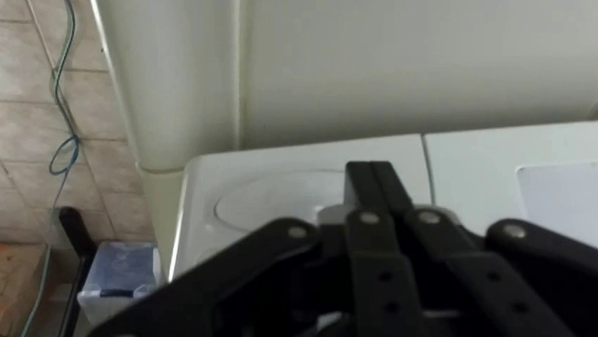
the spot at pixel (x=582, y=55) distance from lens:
0.20m.
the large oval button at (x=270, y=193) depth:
0.20m.
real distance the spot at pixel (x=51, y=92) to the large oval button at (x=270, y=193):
1.50m.
